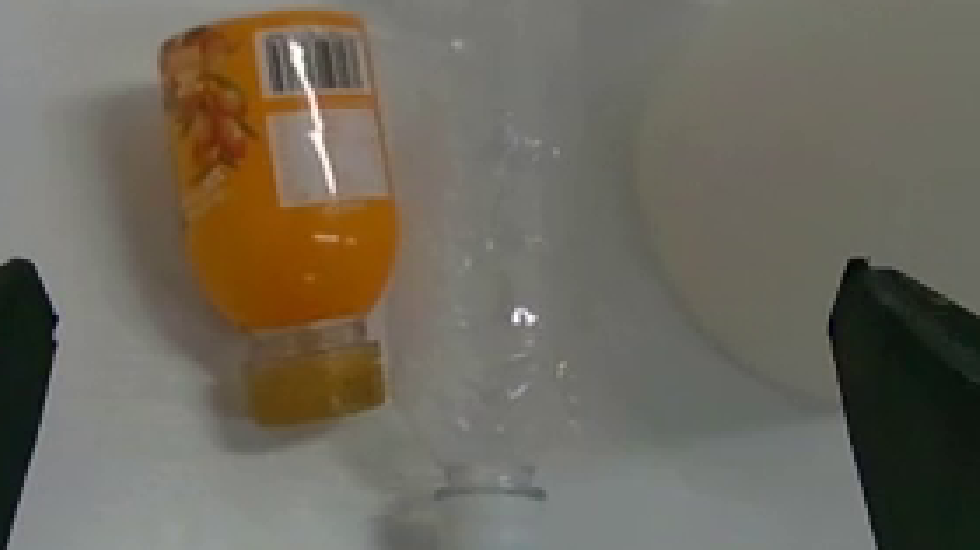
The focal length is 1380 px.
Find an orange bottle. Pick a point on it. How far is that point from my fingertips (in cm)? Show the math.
Where the fingertips would meet: pixel (437, 295), depth: about 14.9 cm
Orange bottle: pixel (271, 89), depth: about 38.2 cm
Forward = object depth - fingertip depth = 38.2 - 14.9 = 23.3 cm
Right of the fingertips: about -5.7 cm
Down from the fingertips: about -2.8 cm
Distance = sqrt(forward^2 + right^2 + down^2) = sqrt(23.3^2 + (-5.7)^2 + (-2.8)^2) = 24.1 cm
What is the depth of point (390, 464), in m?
0.420
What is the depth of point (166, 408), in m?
0.400
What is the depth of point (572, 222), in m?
0.482
